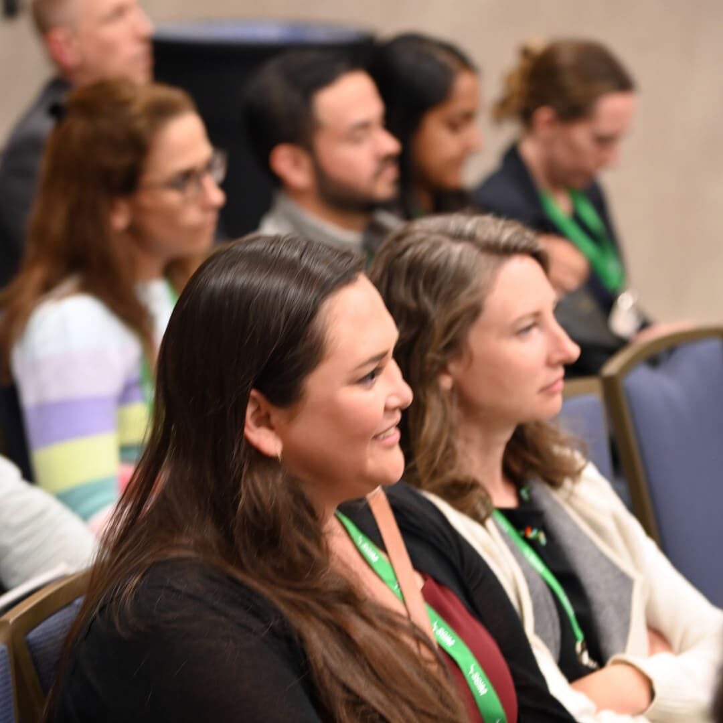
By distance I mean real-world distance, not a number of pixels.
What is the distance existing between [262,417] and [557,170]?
4545mm

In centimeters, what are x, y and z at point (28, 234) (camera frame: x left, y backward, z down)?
(67, -513, -26)

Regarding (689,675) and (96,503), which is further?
(96,503)

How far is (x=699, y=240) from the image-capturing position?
419 inches

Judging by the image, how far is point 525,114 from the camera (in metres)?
7.27

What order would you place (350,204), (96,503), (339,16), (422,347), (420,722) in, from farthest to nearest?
1. (339,16)
2. (350,204)
3. (96,503)
4. (422,347)
5. (420,722)

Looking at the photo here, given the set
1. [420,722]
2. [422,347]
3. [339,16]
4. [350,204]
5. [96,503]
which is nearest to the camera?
[420,722]

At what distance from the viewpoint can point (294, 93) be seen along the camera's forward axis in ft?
20.5

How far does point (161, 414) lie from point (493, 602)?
0.65m

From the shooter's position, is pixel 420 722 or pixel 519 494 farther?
pixel 519 494

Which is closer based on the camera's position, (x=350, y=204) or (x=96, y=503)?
(x=96, y=503)

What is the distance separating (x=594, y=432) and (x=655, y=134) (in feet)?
20.5

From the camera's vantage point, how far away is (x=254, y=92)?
630 cm

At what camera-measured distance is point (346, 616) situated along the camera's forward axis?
259 centimetres

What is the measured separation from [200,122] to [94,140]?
1.33ft

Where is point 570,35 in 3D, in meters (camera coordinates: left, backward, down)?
(-0.83, -10.09, -1.30)

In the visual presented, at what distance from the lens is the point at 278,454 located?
270 cm

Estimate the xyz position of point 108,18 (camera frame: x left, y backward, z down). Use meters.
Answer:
(0.71, -7.11, -0.96)

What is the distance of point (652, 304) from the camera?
1074 cm

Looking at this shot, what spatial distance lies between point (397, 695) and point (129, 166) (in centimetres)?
259

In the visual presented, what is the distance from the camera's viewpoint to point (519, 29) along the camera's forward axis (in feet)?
33.1

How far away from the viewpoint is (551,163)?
23.4 ft

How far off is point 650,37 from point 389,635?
25.7ft
